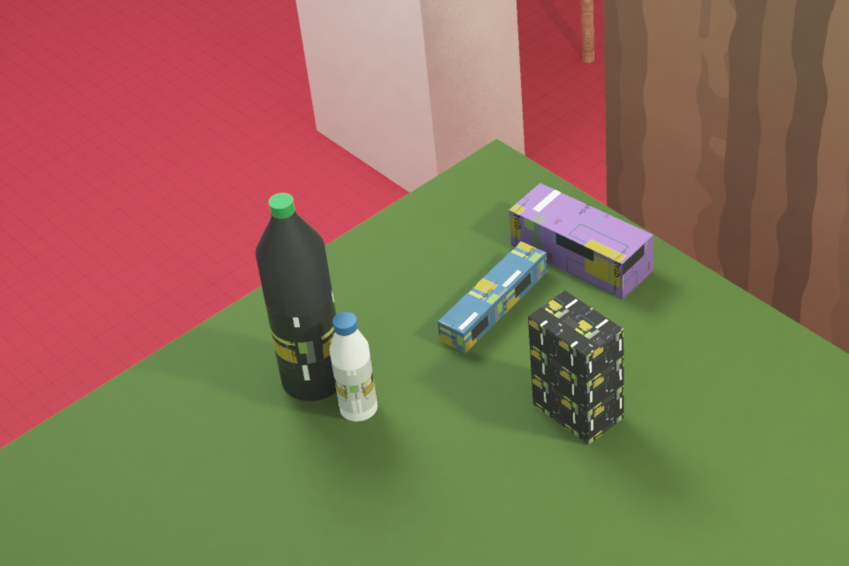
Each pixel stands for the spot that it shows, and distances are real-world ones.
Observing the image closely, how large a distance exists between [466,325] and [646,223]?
0.709m

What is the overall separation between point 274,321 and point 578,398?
400 mm

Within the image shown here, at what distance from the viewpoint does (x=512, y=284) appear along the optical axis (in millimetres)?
2300

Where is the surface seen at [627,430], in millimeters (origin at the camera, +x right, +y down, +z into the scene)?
(260, 188, 2138)

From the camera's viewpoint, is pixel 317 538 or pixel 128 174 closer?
pixel 317 538

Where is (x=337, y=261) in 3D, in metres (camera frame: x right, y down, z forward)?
(-0.126, -0.031, 2.424)

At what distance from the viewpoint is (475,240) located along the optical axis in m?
2.431

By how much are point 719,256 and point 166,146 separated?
5.351 feet

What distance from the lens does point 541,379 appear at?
6.993ft

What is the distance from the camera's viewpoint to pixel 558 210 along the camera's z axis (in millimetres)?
2361

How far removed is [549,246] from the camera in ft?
7.729

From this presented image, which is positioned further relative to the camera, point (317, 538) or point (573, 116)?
point (573, 116)

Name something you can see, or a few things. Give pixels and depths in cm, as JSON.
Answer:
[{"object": "bottle", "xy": [297, 301], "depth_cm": 210.0}]

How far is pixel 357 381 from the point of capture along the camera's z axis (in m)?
2.140

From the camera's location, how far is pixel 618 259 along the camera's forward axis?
227.5 centimetres

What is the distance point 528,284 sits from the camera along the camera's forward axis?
7.664 ft

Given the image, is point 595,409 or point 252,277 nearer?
point 595,409

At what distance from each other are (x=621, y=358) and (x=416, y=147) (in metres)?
1.589
